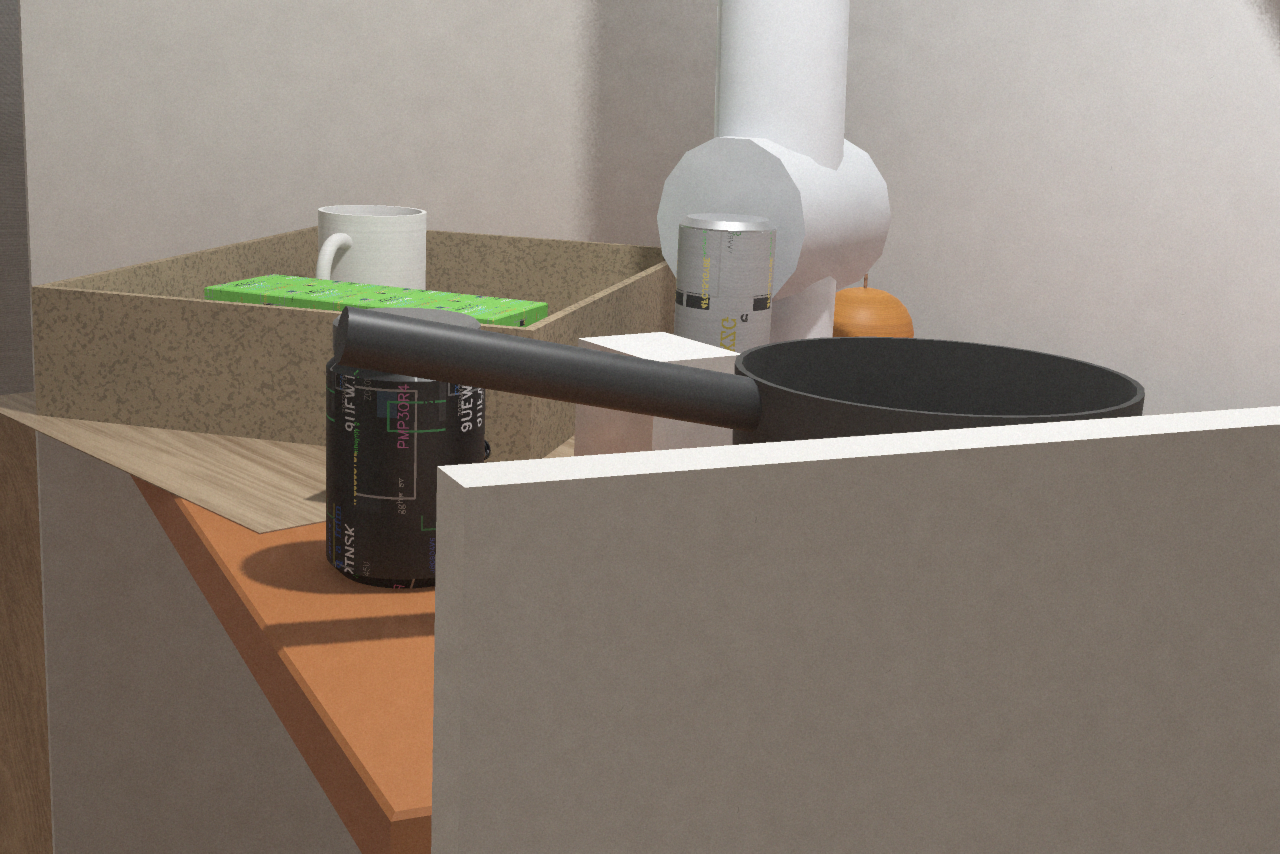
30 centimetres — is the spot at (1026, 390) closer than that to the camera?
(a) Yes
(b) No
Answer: b
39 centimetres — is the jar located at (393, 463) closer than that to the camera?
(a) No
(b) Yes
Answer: a
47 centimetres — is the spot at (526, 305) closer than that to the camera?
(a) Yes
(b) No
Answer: b
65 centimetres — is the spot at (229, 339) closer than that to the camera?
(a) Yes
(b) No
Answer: b
